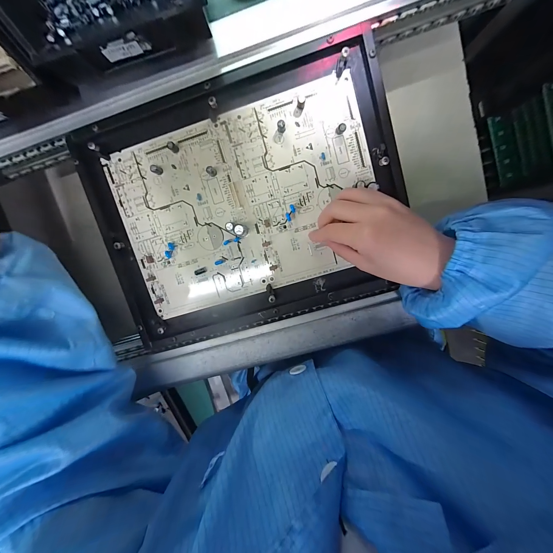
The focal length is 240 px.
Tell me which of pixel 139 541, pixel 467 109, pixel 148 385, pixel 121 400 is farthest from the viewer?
pixel 467 109

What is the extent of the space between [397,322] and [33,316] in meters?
0.33

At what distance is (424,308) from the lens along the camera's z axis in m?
0.21

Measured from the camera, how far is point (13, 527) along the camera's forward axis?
0.553 ft

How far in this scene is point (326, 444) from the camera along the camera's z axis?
0.705ft

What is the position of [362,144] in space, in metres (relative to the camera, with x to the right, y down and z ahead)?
(0.092, -0.141, 0.253)

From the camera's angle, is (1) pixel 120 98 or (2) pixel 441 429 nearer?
(2) pixel 441 429

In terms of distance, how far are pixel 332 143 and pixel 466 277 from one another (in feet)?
0.60

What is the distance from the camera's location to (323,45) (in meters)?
0.24

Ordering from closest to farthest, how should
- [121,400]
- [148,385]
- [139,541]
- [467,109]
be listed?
1. [139,541]
2. [121,400]
3. [148,385]
4. [467,109]

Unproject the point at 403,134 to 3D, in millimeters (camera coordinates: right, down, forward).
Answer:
(191, -215, 359)

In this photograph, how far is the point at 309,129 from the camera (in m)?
0.26

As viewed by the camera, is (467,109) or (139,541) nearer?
(139,541)

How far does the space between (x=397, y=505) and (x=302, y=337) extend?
0.503 ft

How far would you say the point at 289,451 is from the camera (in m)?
0.21

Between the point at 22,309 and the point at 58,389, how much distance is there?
73 mm

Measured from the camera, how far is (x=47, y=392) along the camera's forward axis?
0.615 feet

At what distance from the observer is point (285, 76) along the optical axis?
0.25 meters

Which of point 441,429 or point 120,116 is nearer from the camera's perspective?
point 441,429

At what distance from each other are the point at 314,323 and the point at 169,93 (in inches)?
11.76

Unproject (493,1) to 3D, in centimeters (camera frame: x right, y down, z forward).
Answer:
(23.5, -29.8, 25.8)

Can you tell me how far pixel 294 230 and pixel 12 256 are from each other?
23.8 centimetres

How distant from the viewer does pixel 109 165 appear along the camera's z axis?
27.2cm
